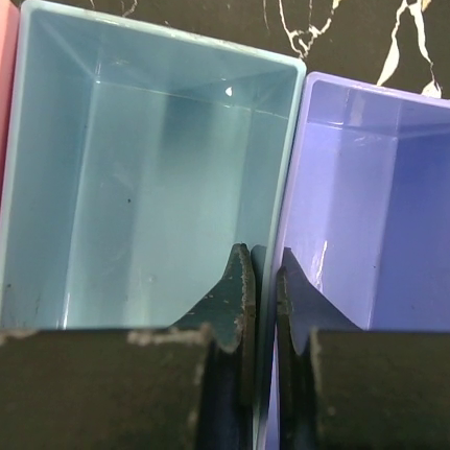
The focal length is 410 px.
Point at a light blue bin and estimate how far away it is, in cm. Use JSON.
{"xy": [152, 131], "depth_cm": 17.5}
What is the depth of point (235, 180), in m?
0.184
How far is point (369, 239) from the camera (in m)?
0.202
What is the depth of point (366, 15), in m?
0.198
